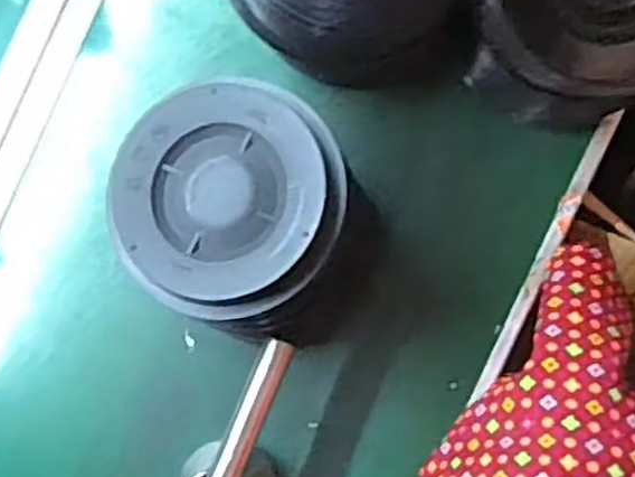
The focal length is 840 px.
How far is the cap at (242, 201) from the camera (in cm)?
42.0
